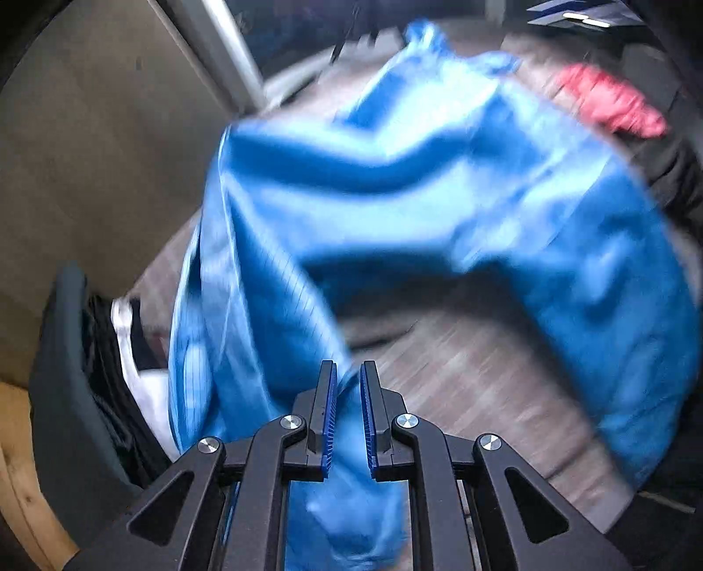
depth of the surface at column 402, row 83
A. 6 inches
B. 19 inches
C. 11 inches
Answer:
C.
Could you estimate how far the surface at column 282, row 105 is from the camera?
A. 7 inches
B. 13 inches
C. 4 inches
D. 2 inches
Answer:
B.
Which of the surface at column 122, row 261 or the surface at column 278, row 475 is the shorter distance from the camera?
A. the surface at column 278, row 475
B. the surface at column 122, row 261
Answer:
A.
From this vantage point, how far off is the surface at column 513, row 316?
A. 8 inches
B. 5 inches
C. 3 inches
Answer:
A.
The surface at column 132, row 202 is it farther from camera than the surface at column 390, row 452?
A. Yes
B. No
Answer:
A.
